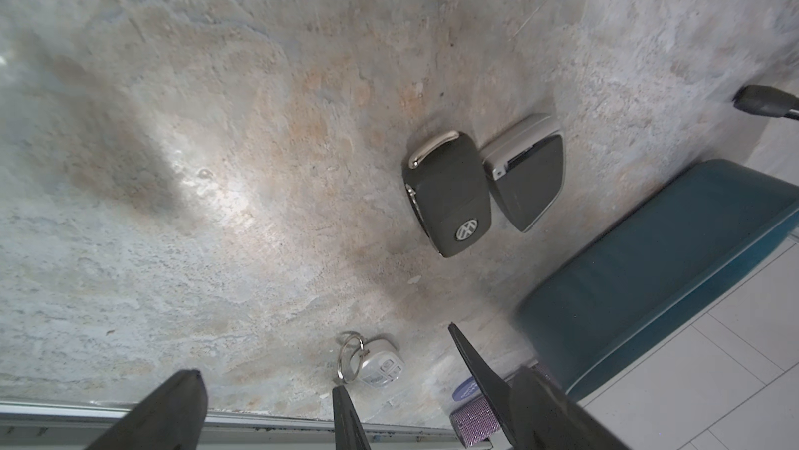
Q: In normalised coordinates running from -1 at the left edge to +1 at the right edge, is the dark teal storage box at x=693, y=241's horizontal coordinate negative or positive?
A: Positive
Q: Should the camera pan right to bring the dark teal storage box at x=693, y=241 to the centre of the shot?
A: Yes
